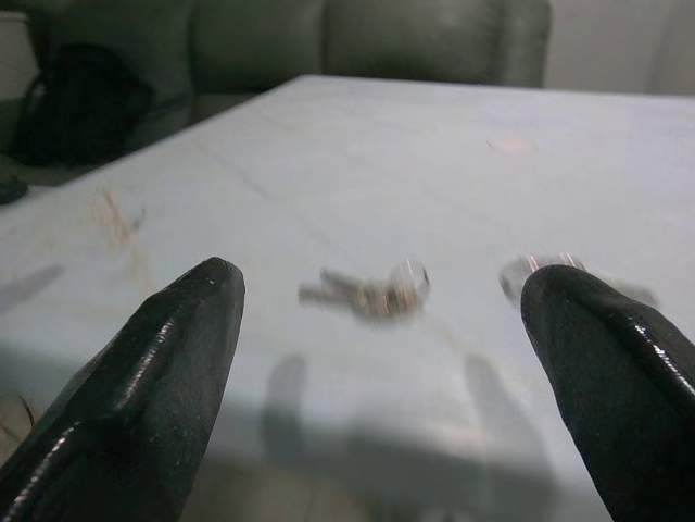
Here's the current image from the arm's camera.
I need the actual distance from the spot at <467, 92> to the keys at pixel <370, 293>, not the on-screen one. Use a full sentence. A straight line from the spot at <467, 92> to the keys at pixel <370, 293> would be 66 centimeters long.
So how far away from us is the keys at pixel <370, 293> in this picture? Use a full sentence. The keys at pixel <370, 293> lies at roughly 25 centimeters from the camera.
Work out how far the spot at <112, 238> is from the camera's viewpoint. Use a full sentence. In camera coordinates, the spot at <112, 238> has a depth of 31 centimeters.
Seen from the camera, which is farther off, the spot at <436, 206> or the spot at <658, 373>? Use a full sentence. Of the spot at <436, 206> and the spot at <658, 373>, the more distant from the viewpoint is the spot at <436, 206>.
